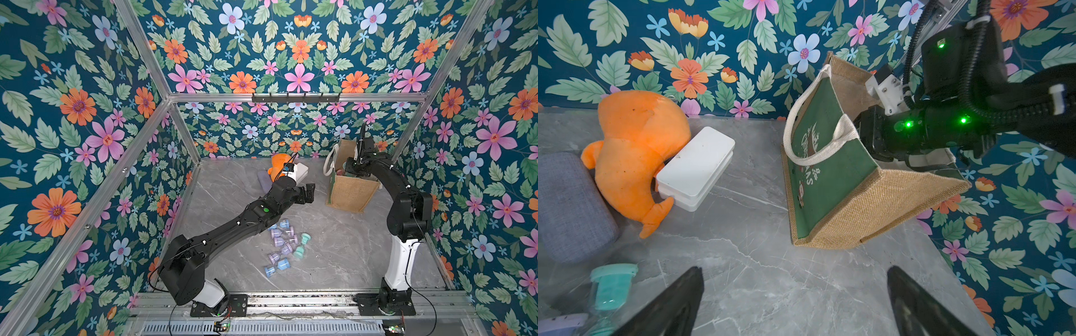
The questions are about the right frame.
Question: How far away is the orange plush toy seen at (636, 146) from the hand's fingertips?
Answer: 31.3 cm.

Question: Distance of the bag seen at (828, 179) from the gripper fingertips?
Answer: 19.0 cm.

